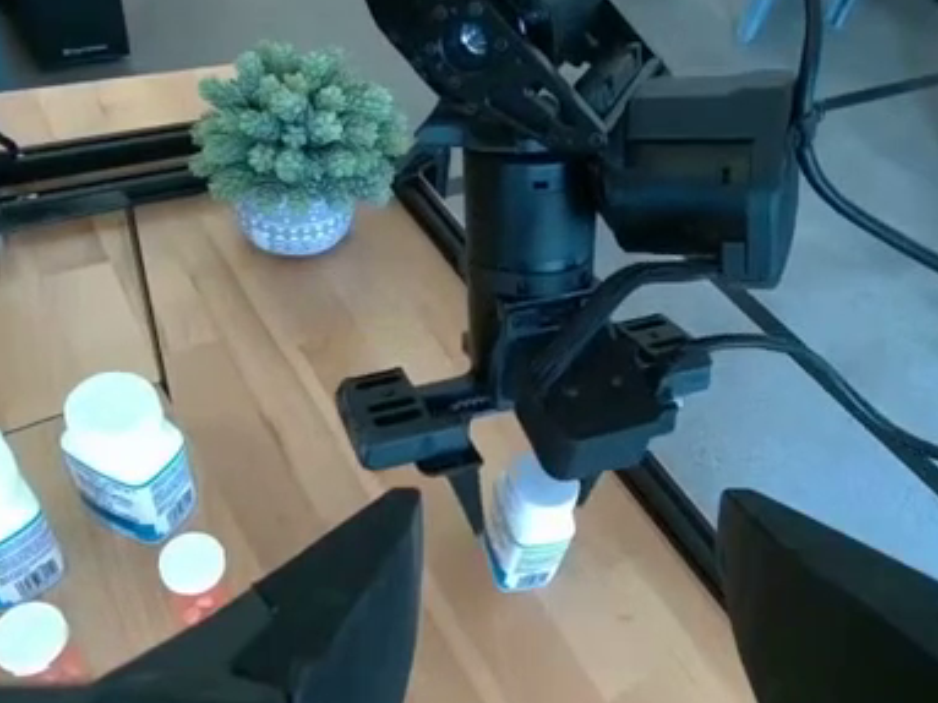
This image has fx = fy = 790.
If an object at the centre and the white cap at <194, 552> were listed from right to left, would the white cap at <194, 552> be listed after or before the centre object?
After.
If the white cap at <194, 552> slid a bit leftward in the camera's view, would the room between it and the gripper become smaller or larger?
Larger.
